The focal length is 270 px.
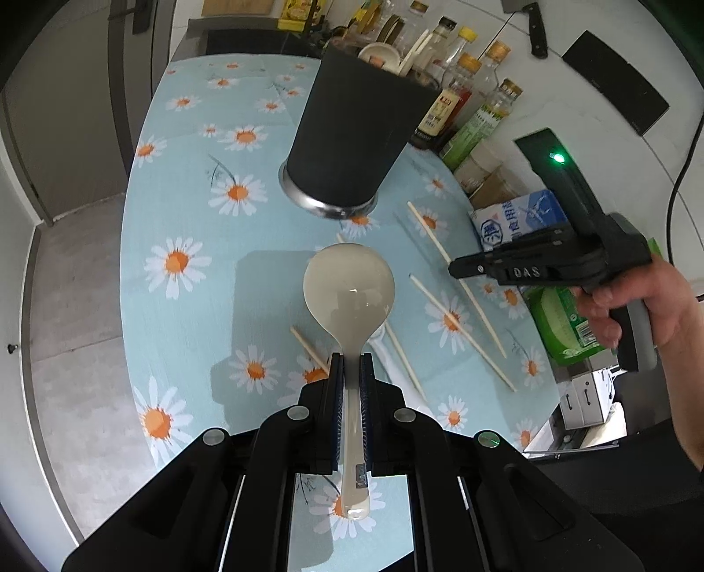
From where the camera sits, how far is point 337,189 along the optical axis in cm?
25.3

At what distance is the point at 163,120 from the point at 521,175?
1.843 ft

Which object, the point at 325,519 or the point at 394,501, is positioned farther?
the point at 394,501

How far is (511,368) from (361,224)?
0.826 ft

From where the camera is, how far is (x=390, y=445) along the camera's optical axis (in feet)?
0.23

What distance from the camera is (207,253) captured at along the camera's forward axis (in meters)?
0.21

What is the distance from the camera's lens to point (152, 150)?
0.23 m

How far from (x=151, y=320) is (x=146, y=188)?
150 millimetres

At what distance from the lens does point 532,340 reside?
0.32 metres

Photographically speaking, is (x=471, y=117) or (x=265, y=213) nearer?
(x=265, y=213)

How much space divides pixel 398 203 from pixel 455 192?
0.14 meters

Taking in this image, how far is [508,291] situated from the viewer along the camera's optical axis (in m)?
0.34

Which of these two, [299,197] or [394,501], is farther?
[299,197]

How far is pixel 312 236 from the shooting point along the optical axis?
0.850 ft

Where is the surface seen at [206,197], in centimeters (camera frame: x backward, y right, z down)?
(-23.3, -14.9, -9.8)

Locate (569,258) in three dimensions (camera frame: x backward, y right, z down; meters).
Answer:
(-0.129, 0.133, -0.022)

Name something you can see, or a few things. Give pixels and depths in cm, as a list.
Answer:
- large cream plastic ladle-type spoon (350,286): 12.8 cm

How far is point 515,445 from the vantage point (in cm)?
24.3
